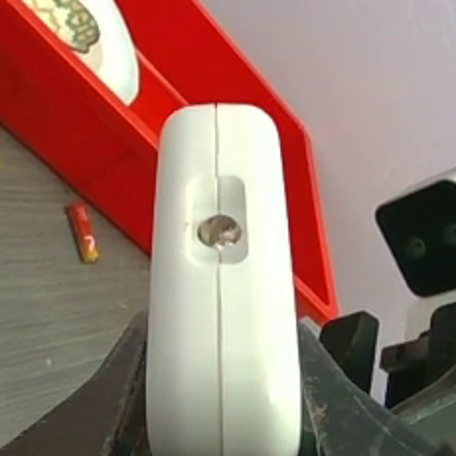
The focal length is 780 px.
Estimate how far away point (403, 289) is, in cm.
77.0
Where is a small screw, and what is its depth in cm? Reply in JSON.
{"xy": [224, 231], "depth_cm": 9.7}
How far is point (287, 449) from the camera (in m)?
0.088
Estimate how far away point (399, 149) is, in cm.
77.2
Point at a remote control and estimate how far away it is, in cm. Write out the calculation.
Location: (224, 289)
Endpoints: (147, 395), (301, 395)
Size in pixels = 301 - 147 = 154 px
True size ≈ 1.7 cm
Distance = focal length × true size / size in pixels = 780 × 1.7 / 154 = 8.6 cm
